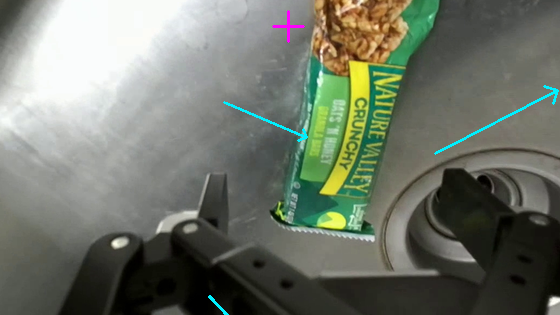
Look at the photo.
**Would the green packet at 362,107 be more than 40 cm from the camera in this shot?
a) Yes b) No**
b)

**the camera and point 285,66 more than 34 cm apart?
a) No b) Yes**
a)

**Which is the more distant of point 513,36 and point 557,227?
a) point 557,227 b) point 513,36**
b)

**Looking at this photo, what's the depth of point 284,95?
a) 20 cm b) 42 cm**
a)

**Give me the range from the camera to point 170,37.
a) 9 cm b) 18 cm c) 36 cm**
b)

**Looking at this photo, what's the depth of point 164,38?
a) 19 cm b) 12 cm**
a)

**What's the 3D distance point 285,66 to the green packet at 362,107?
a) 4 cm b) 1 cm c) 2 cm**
a)

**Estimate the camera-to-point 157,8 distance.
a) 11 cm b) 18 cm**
b)

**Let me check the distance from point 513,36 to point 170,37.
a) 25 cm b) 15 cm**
b)

